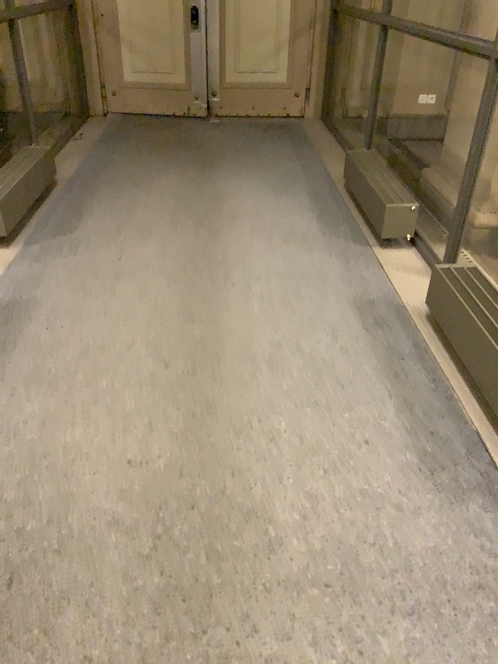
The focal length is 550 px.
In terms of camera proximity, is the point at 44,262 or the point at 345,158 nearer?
the point at 44,262

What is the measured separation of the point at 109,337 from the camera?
8.20ft

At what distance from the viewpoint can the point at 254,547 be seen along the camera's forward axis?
5.25 ft

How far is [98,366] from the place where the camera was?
7.59 ft

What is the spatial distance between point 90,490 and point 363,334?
4.60ft

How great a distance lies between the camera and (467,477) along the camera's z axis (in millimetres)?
1840

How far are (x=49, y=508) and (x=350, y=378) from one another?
48.8 inches

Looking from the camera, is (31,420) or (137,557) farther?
(31,420)

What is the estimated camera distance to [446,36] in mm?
3004

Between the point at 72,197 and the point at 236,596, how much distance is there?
326cm

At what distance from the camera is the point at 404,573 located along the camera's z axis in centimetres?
154

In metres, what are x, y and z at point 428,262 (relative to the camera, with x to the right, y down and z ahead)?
(1.06, -0.37, 3.22)

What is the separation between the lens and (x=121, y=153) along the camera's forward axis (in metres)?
4.95

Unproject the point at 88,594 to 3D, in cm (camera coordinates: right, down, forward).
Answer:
(-43, 72, 147)

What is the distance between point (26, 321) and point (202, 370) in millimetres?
941

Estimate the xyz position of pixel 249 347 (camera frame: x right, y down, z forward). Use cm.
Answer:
(0, 10, 245)

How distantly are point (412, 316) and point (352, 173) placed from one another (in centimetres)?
172

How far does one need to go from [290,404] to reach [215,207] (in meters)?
2.15

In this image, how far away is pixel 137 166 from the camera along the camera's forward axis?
4648mm

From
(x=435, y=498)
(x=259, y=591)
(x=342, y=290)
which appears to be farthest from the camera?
(x=342, y=290)

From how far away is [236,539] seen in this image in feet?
5.32

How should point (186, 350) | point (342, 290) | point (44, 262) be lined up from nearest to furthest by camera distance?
point (186, 350) < point (342, 290) < point (44, 262)

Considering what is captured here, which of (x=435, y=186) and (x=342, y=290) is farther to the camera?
(x=435, y=186)
